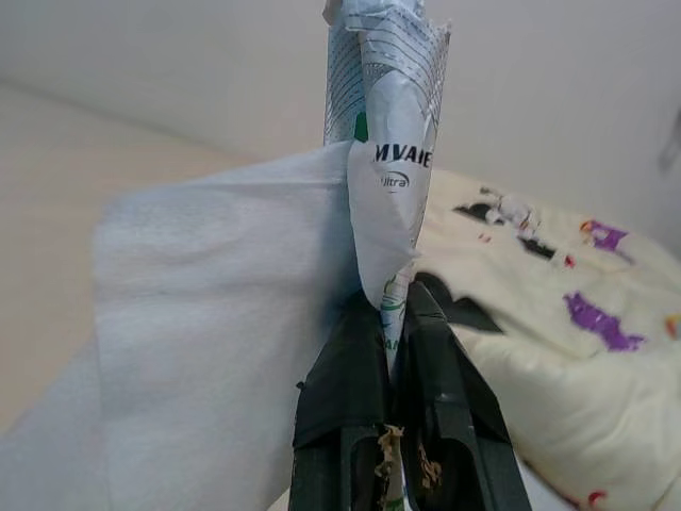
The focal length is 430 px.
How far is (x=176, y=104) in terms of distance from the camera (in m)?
0.892

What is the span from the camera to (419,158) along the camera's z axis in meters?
0.077

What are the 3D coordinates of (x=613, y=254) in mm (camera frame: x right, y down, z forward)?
(508, 7, 801)

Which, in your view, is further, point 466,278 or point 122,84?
point 122,84

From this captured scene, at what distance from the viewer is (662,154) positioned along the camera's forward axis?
86.4cm

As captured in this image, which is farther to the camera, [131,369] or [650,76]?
[650,76]

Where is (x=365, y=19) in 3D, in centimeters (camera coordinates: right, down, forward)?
(0.5, -4.4, 8.1)

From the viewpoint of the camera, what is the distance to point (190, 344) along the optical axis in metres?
0.076

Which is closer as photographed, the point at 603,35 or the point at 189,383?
the point at 189,383

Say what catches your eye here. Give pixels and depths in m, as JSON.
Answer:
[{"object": "pale blue tissue", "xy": [223, 350], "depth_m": 0.080}, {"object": "crumpled white printed wrapper", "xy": [388, 139], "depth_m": 0.076}]

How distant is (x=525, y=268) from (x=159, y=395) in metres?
0.593

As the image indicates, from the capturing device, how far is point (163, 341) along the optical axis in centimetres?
7.3

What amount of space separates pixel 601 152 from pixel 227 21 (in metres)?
0.783

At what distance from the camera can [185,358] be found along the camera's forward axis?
75 mm

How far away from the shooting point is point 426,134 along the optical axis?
78 mm

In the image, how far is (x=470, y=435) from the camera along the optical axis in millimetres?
61

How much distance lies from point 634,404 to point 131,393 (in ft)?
1.096

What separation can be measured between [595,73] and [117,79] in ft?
3.126
